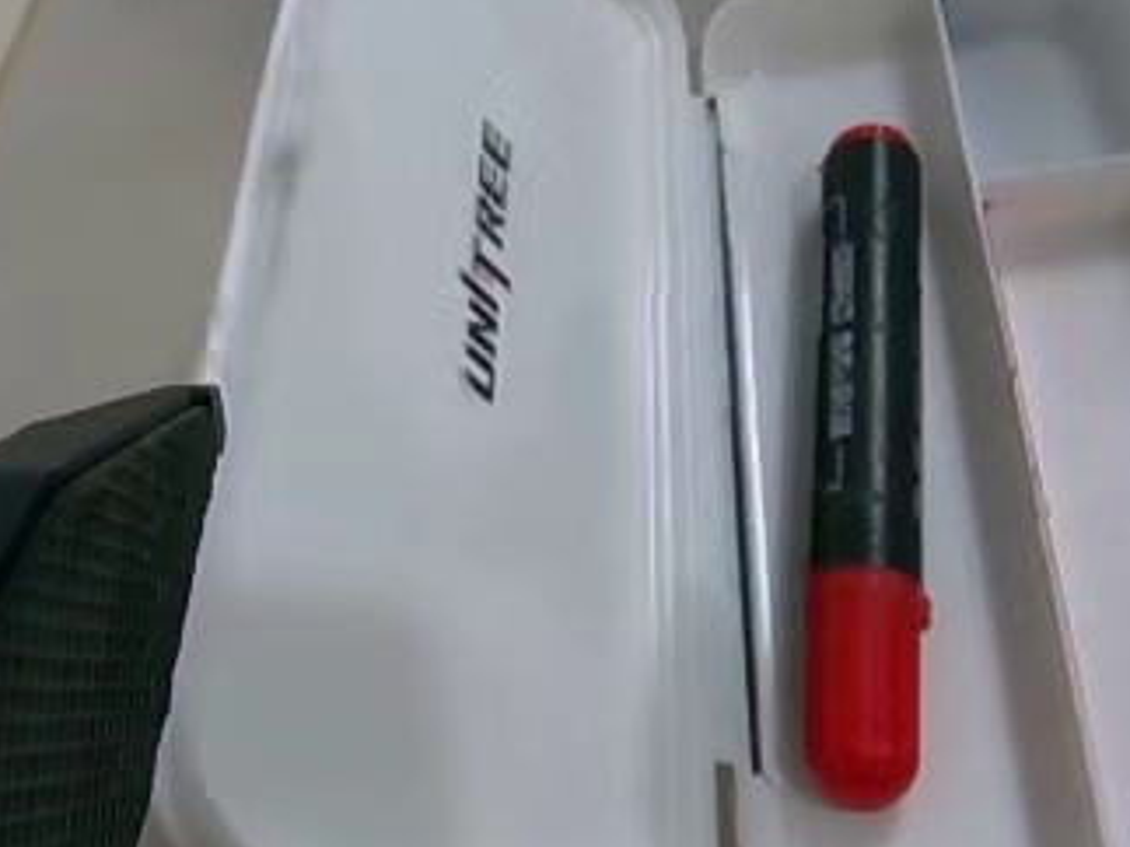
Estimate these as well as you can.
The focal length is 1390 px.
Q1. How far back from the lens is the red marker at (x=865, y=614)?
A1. about 19.4 centimeters

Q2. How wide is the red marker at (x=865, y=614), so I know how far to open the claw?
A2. about 1.5 centimeters

